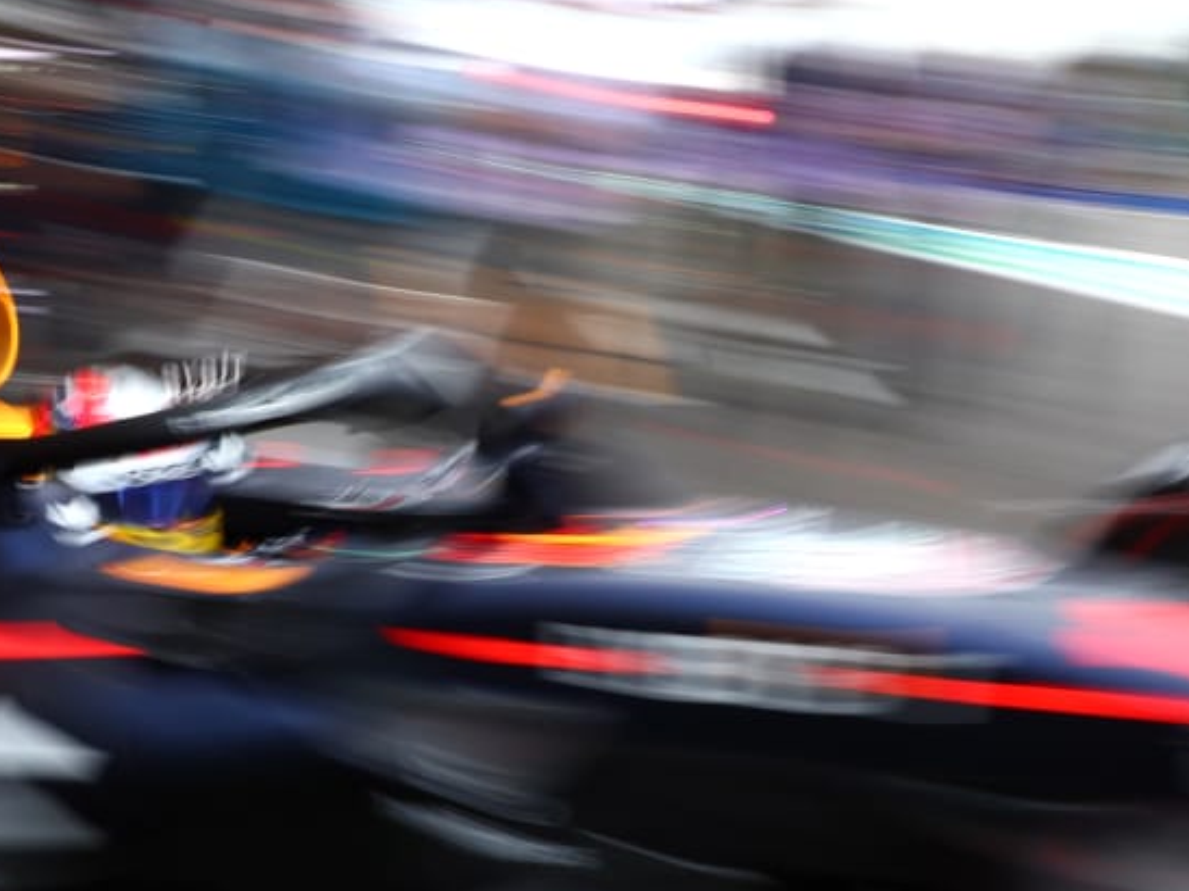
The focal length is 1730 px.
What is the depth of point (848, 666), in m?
1.776
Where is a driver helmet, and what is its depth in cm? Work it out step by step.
Pixel: (140, 477)
Endpoints: (68, 381), (207, 546)
Span in the image = √((207 - 68)² + (546 - 381)²) = 216 px
Actual span ≈ 33.0 cm
Distance = focal length · actual span / span in the image = 1730 · 33.0 / 216 = 264.3 cm
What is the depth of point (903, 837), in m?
1.715
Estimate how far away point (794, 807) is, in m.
1.763
